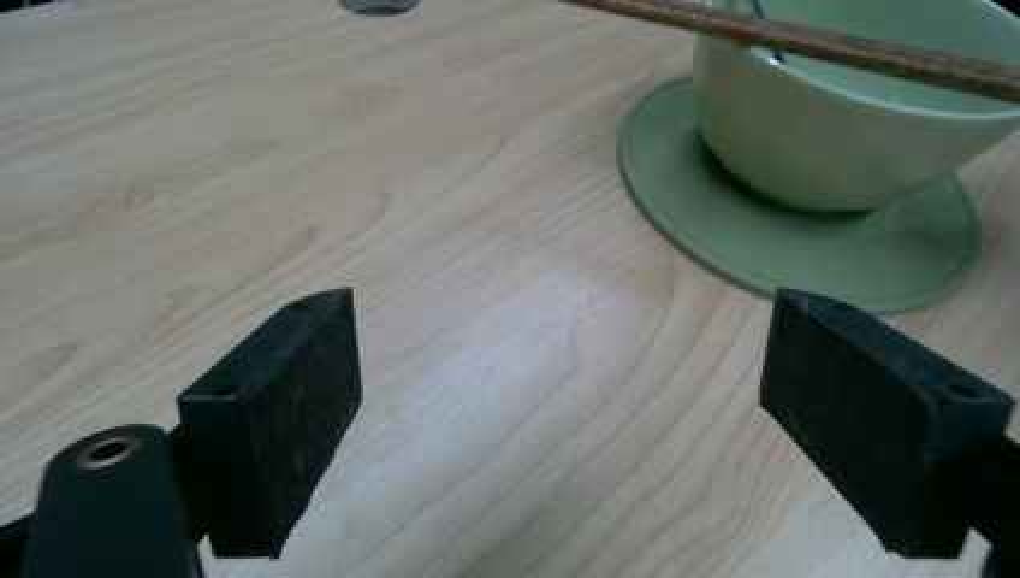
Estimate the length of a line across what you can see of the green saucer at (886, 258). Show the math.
Actual size: about 14.9 cm
Edges: (618, 147), (966, 277)
Apparent size = sqrt((966 - 618)^2 + (277 - 147)^2) = 371 px
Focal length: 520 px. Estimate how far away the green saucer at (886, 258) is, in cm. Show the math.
Distance = focal length * actual size / apparent size = 520 * 14.9 / 371 = 20.9 cm
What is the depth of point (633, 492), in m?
0.15
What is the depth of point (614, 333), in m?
0.18
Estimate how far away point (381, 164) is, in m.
0.23
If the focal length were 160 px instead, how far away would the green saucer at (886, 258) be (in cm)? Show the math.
Distance = focal length * actual size / apparent size = 160 * 14.9 / 371 = 6.4 cm
